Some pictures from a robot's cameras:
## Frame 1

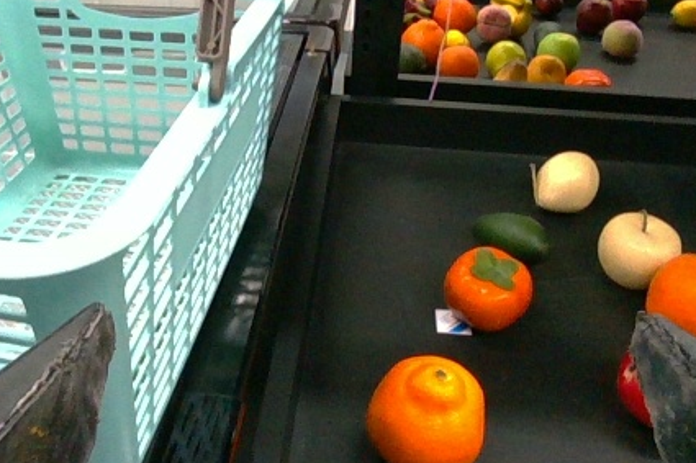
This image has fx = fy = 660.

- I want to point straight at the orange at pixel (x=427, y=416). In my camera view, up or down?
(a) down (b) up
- (a) down
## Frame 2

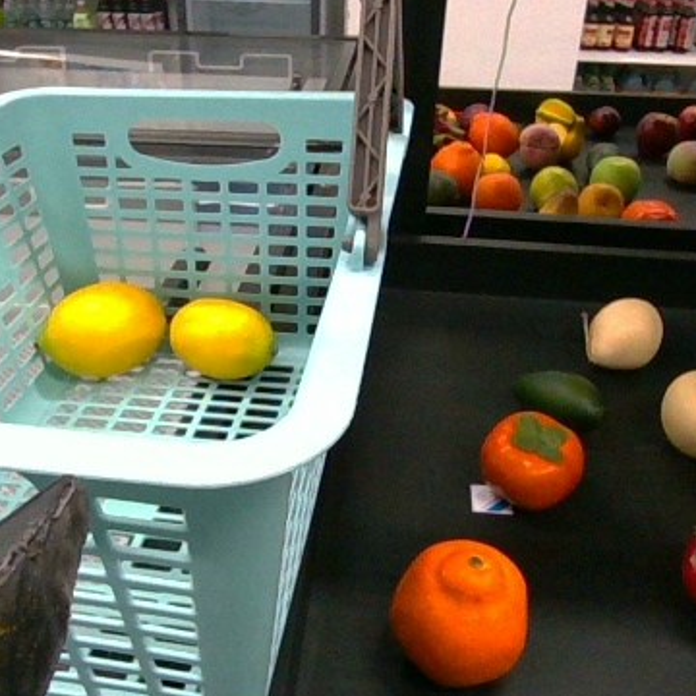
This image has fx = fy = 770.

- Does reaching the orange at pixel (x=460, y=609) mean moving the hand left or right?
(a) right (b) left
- (a) right
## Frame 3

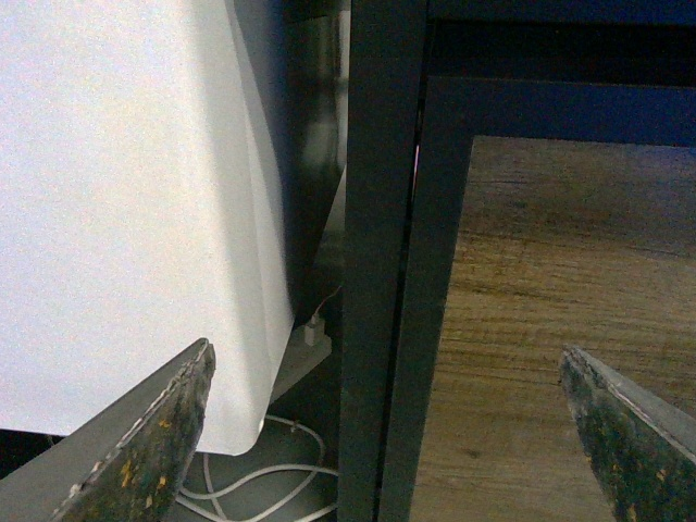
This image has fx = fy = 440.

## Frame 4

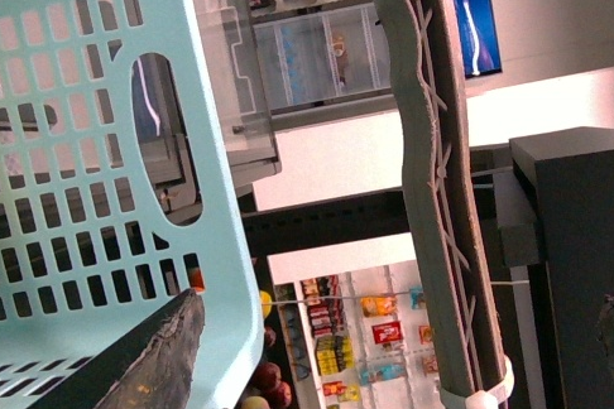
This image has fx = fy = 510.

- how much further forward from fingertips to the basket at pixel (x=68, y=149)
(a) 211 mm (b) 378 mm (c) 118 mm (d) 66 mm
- (a) 211 mm
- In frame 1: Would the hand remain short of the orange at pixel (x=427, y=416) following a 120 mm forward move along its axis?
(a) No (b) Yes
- (b) Yes
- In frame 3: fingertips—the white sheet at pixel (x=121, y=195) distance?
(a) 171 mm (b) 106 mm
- (a) 171 mm
